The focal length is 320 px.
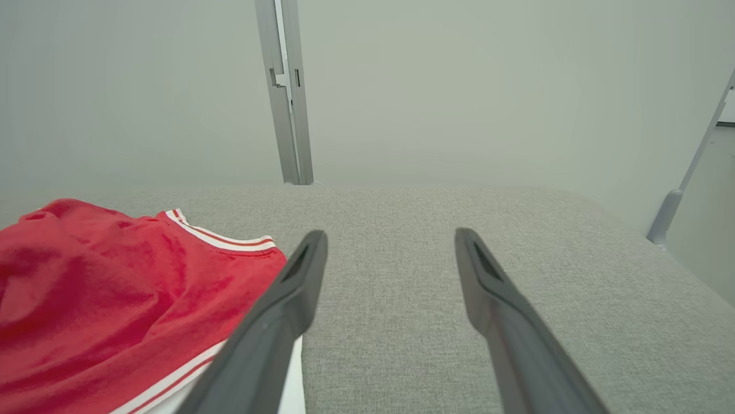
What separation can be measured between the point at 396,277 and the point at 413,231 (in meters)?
0.082

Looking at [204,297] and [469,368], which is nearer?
[469,368]

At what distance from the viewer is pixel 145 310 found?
0.785 ft

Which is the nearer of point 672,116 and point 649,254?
point 649,254

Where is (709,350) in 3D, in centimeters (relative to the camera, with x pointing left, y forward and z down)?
(-27.1, 23.1, 11.4)

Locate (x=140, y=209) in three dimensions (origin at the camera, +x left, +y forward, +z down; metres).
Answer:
(0.289, 0.414, 0.003)

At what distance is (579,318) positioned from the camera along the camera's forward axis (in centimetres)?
25.7

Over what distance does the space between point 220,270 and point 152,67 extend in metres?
0.649

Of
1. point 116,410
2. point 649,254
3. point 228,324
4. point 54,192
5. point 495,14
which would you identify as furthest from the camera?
point 495,14

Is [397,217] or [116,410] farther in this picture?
[397,217]

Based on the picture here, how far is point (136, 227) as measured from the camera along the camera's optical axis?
1.016ft

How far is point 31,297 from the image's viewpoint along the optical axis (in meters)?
0.222

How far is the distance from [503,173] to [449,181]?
13.5 cm

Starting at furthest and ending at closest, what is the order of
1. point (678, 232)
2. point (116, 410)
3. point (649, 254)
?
point (678, 232), point (649, 254), point (116, 410)

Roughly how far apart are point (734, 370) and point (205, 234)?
467mm

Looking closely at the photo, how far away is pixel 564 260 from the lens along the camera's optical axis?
1.062 feet

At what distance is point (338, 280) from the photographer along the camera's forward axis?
0.962 ft

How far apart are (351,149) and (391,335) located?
0.584 meters

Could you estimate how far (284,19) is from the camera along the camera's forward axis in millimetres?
655

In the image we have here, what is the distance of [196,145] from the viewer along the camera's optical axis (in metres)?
0.784

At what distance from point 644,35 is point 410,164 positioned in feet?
1.824

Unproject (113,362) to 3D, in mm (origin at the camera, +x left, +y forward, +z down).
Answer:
(163, 205, 100)

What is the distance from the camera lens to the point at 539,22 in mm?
635
